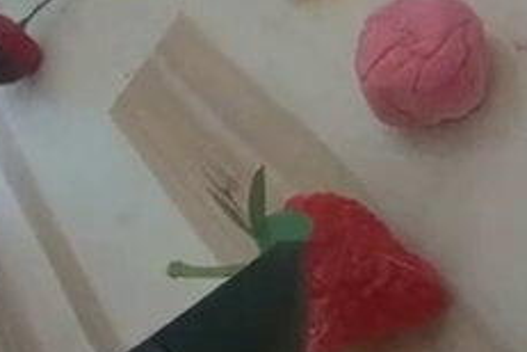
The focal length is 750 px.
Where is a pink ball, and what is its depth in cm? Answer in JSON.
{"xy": [423, 60], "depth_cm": 14.4}
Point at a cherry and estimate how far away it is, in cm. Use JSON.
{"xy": [3, 49], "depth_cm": 24.2}
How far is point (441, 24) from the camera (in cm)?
14.5
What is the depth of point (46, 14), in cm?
26.1
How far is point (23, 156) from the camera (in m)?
0.242
